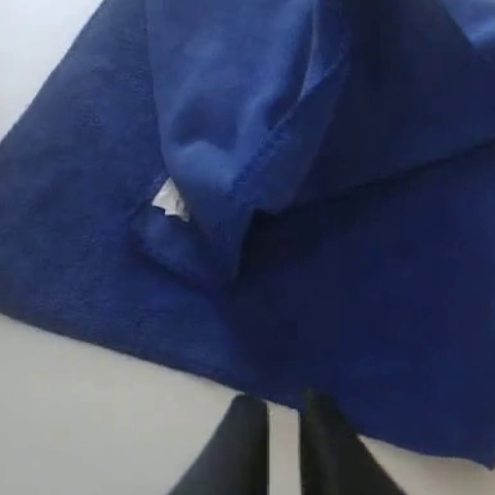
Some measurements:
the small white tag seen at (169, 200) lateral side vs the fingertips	left
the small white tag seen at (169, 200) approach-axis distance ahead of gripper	21.3 centimeters
